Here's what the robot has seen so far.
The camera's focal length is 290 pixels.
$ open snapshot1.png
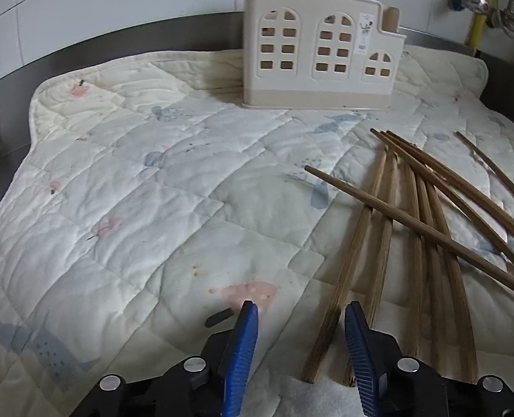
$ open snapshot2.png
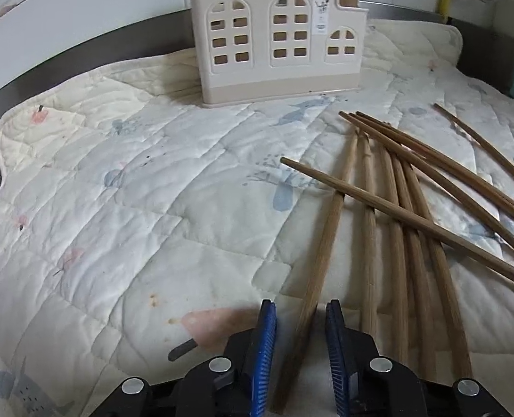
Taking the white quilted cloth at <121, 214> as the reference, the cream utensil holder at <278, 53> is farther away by 8.9 cm.
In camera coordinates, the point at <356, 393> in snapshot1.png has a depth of 9.8 cm.
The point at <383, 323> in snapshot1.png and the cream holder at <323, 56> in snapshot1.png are 28.0 cm apart.
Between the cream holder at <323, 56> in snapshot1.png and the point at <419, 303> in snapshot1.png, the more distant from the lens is the cream holder at <323, 56> in snapshot1.png.
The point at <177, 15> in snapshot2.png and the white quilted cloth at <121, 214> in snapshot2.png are 27.3 cm apart.
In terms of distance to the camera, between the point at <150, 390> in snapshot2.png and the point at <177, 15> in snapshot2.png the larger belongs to the point at <177, 15> in snapshot2.png.
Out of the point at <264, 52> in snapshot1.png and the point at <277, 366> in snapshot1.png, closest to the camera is the point at <277, 366> in snapshot1.png.
